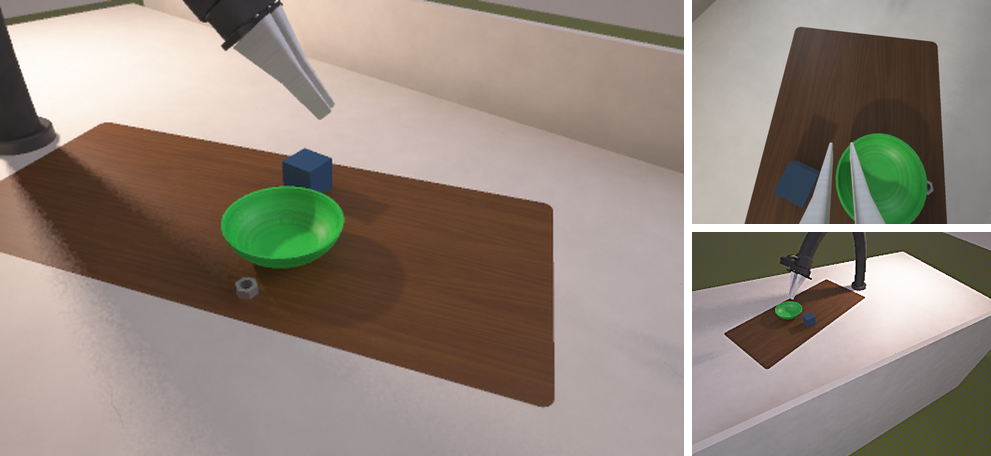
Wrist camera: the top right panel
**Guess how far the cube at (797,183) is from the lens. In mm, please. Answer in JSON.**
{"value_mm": 206}

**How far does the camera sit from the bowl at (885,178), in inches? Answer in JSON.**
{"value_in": 9.7}

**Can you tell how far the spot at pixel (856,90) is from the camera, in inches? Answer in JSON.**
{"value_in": 11.5}

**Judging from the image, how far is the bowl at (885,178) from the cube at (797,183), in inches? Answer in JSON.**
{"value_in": 5.3}

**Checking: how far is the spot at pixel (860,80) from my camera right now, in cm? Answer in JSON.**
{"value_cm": 29.7}

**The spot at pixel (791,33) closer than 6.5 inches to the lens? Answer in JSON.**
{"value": false}

